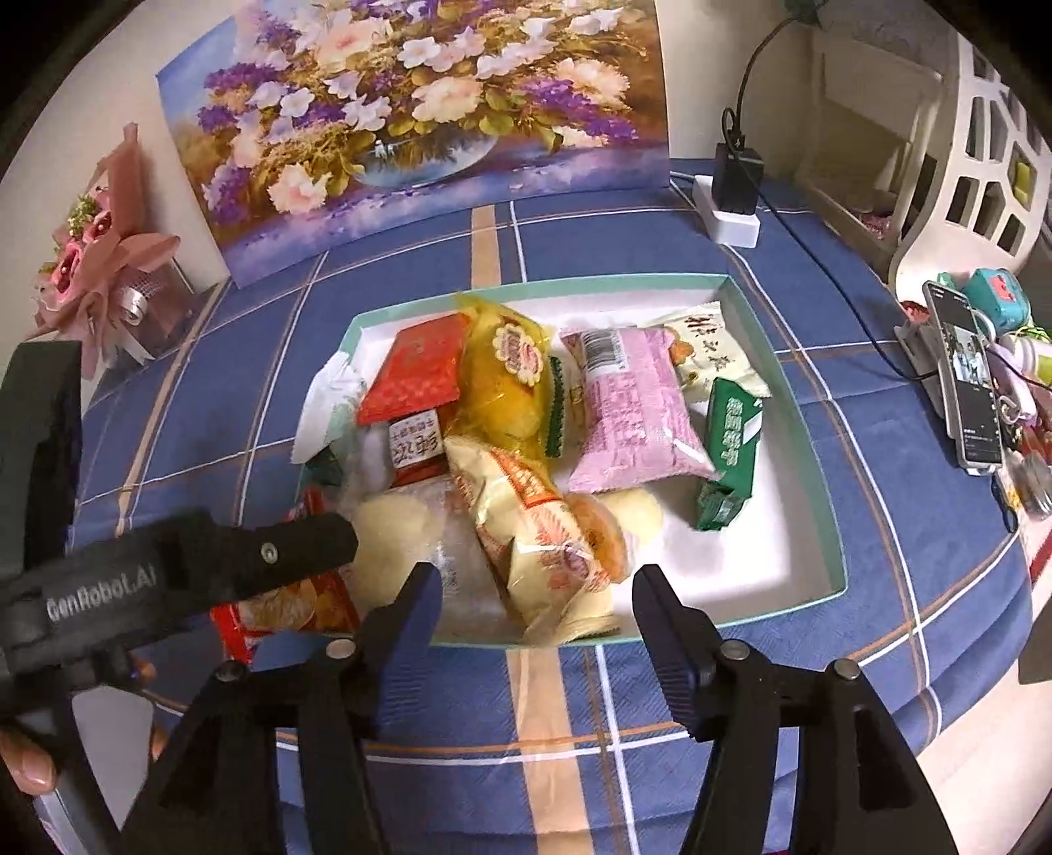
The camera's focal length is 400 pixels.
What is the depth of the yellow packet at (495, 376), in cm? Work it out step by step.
True size: about 5.0 cm
Opposite edges: (459, 374), (552, 381)
Size in pixels = sqrt((552 - 459)^2 + (381 - 374)^2) = 93 px
Depth = focal length * true size / size in pixels = 400 * 5.0 / 93 = 21.5 cm
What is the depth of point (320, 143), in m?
0.31
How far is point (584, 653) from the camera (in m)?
0.17
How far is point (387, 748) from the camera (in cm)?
15.8
